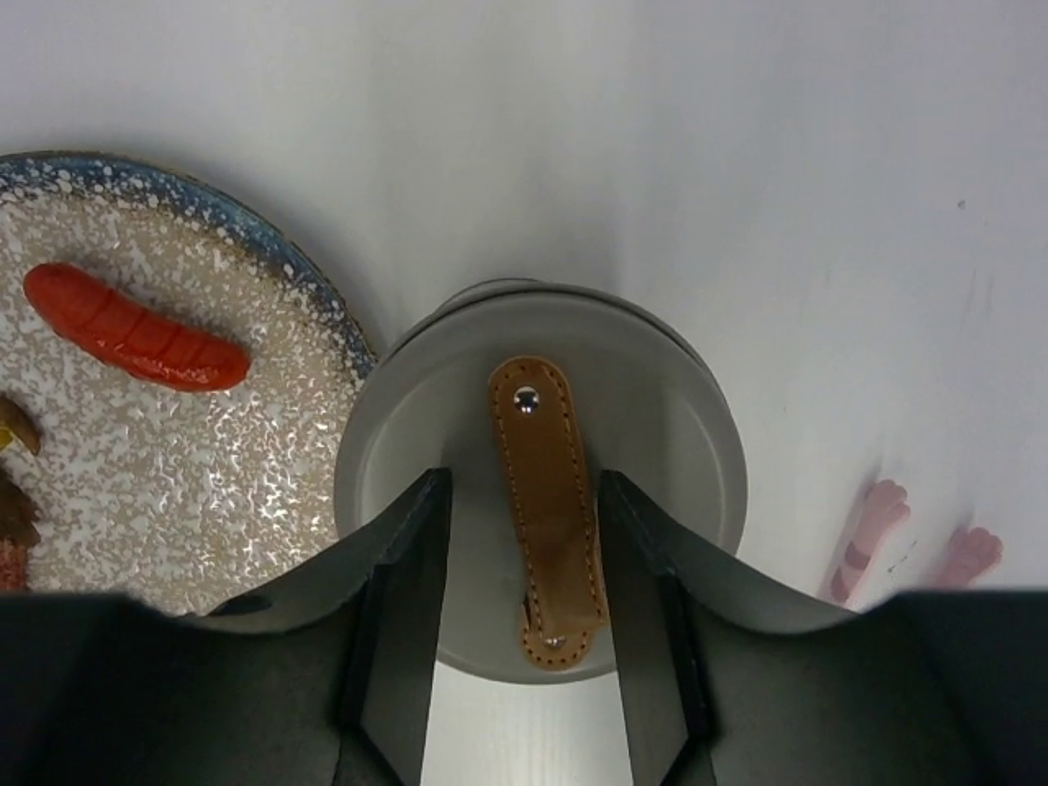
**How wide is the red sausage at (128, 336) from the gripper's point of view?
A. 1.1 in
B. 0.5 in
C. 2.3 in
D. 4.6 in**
A.

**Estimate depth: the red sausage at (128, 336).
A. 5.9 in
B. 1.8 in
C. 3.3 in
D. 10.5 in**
D.

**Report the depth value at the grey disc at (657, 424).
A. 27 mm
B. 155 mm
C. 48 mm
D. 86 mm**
B.

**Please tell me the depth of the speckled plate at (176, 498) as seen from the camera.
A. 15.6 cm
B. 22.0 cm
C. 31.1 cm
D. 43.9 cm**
C.

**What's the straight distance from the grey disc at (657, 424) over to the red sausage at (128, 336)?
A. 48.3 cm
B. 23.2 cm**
B.

